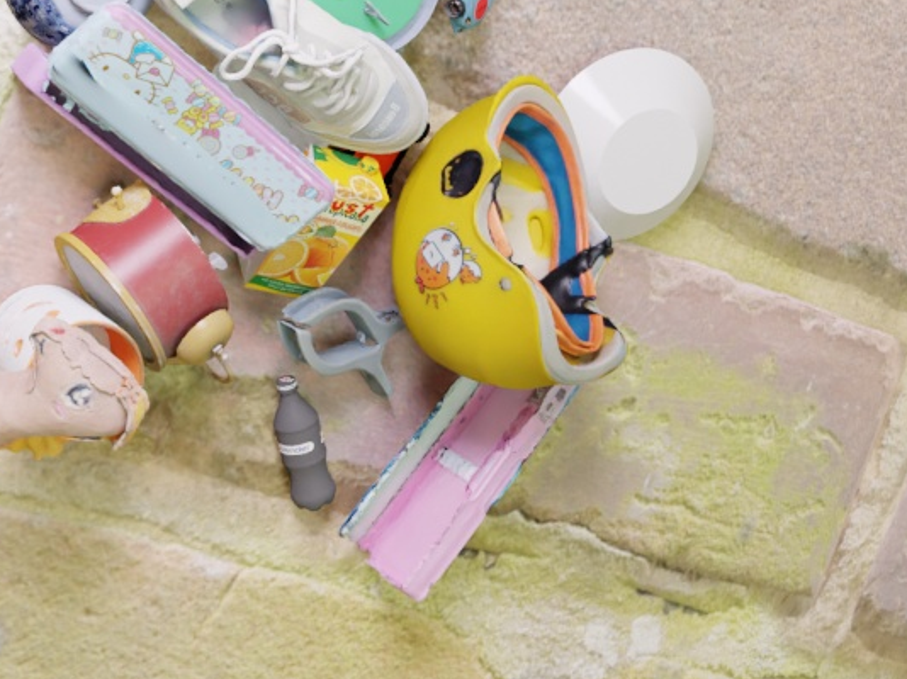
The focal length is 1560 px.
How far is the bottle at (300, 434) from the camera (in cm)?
121.4
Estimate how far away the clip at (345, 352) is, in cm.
119.7
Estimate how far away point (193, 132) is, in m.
1.029
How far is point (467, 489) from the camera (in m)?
1.210
